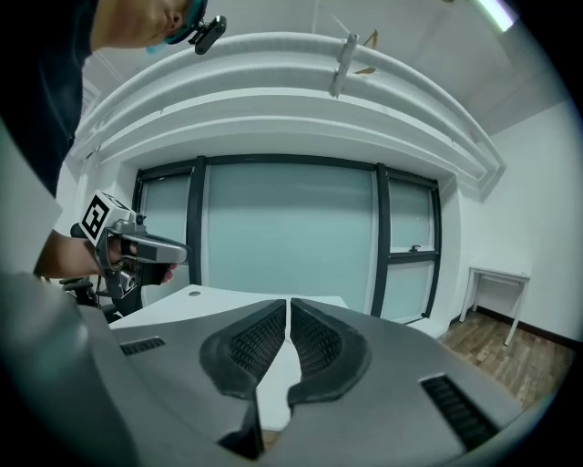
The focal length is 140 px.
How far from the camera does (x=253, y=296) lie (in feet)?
2.329

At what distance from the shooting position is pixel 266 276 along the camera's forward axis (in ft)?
3.843

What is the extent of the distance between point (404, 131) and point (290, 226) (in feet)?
4.483

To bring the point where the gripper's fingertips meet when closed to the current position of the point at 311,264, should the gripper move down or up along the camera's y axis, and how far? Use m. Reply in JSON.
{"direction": "down", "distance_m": 0.241}

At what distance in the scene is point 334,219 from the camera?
3.938 feet

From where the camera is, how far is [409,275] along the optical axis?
1.235m

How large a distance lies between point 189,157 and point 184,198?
402mm

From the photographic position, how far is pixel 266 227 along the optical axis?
3.858 feet

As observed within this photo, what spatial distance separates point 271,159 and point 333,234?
0.882m

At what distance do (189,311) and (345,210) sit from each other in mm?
1318

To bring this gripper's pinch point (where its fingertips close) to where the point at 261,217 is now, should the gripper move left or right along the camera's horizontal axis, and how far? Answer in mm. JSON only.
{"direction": "left", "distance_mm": 250}

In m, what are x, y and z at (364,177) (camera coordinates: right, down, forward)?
(0.725, -0.536, 1.218)

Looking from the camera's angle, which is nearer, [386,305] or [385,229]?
[385,229]

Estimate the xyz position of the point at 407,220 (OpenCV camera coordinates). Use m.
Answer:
(1.261, -0.123, 1.234)

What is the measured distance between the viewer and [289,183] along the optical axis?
1.189 meters

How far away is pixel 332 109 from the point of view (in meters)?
0.810

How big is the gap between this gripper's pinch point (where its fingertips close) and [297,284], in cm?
115.2

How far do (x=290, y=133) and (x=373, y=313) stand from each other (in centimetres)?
172.6

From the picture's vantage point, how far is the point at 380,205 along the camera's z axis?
114.7 centimetres

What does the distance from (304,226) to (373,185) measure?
812 mm

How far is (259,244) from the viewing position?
3.846ft

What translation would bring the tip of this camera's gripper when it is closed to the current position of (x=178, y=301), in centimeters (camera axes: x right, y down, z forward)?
(-55.5, 29.3, 41.8)

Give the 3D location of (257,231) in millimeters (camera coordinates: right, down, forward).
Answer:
(-296, -3, 1173)
